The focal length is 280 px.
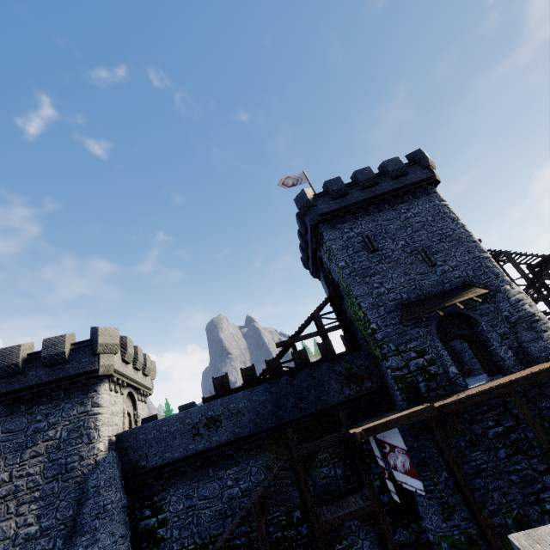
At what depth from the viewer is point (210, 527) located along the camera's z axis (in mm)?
15742

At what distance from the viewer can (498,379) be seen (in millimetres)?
15070

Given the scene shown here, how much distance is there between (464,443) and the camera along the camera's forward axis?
14070 millimetres

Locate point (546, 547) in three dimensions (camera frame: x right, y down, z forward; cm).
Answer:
(439, 440, 443)

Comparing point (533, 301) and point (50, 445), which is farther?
point (533, 301)

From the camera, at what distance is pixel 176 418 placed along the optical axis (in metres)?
18.0

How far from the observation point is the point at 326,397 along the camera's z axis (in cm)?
1806

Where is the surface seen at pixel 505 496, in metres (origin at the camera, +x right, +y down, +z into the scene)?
(10.67, 10.23, 12.71)

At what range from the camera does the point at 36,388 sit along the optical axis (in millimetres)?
16891

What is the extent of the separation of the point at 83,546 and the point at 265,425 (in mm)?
10381

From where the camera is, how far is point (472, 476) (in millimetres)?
13289

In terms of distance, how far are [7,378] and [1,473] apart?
5.10 m

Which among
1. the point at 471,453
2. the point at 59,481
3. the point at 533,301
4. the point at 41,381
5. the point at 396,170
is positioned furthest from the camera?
the point at 396,170

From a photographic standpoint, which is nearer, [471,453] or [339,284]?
[471,453]

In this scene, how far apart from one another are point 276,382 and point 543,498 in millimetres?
13846

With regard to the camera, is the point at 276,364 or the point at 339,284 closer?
the point at 276,364

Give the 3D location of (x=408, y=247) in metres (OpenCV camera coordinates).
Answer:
(9.71, -1.97, 19.98)

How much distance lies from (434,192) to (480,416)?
1588 cm

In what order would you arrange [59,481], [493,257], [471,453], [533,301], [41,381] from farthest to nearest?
[493,257]
[533,301]
[41,381]
[59,481]
[471,453]

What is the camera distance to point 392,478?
53.5 ft

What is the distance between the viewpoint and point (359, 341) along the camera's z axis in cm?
2161

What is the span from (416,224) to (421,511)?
56.8 feet

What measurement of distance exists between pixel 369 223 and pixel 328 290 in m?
7.48
